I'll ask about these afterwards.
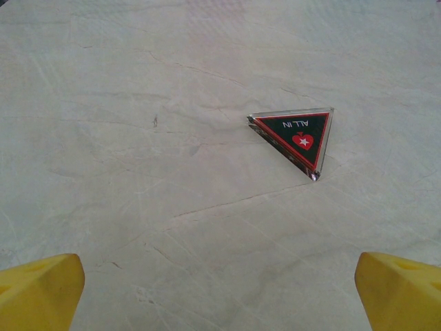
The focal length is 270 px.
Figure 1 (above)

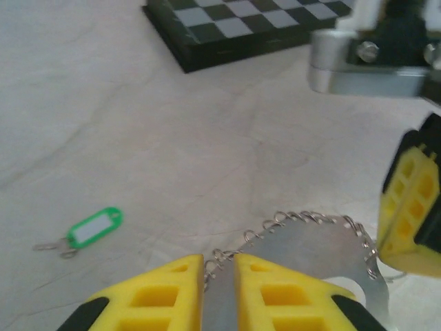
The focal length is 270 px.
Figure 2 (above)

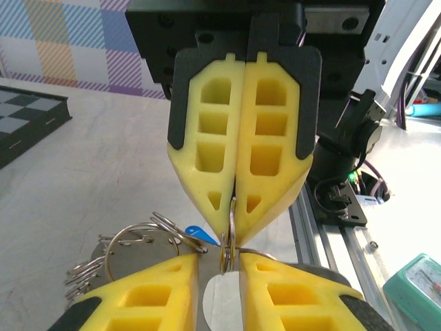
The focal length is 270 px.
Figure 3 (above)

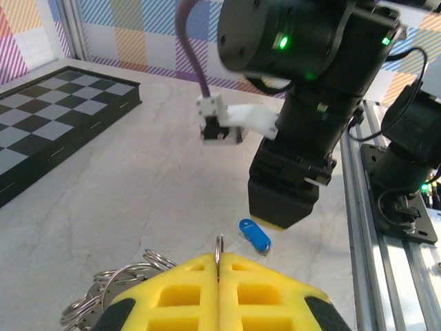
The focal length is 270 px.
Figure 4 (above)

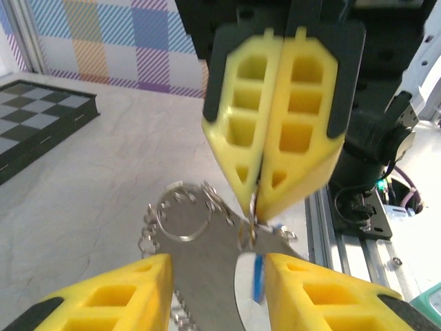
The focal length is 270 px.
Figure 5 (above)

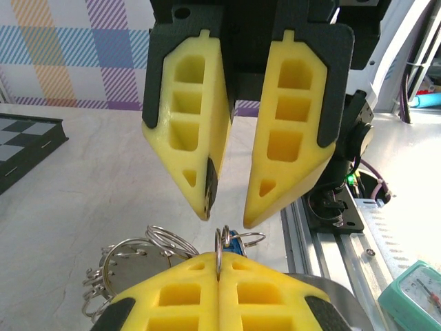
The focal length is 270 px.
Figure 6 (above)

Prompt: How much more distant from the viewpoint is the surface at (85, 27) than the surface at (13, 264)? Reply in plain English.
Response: By about 31.9 centimeters.

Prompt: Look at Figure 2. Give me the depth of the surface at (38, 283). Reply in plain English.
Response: Somewhere near 20.8 centimeters.

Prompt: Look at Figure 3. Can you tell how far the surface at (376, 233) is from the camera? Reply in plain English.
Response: 35.7 centimeters, roughly.

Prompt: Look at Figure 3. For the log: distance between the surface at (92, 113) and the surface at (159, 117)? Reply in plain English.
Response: Roughly 13.4 centimeters.

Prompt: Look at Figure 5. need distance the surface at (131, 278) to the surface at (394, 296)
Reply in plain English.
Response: ~6.6 centimeters

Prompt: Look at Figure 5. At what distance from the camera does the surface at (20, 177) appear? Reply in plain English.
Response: 38.1 centimeters, roughly.

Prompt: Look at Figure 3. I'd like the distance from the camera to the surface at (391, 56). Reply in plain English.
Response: Close to 31.8 centimeters.

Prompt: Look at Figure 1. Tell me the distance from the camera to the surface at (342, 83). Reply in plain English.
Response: That's 24.6 centimeters.

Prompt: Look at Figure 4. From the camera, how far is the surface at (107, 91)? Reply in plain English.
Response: Estimated at 50.0 centimeters.

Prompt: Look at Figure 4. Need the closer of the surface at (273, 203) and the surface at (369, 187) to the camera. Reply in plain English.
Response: Looks like the surface at (273, 203).

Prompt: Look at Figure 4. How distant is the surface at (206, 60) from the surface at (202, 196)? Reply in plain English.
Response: Around 45.7 centimeters, point to point.

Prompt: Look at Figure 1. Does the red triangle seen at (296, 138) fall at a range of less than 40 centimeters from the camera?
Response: yes

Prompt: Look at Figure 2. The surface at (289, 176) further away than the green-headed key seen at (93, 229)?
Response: yes

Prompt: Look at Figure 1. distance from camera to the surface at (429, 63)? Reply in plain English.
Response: Roughly 26.9 centimeters from the viewpoint.

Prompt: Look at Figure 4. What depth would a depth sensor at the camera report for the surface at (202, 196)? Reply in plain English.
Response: Maybe 36.9 centimeters.

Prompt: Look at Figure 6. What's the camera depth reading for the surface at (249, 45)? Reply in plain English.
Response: 12.0 centimeters.

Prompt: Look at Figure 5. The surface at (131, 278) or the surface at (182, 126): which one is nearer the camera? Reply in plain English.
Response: Closer: the surface at (131, 278)

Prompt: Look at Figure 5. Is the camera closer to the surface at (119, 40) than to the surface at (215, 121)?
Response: no

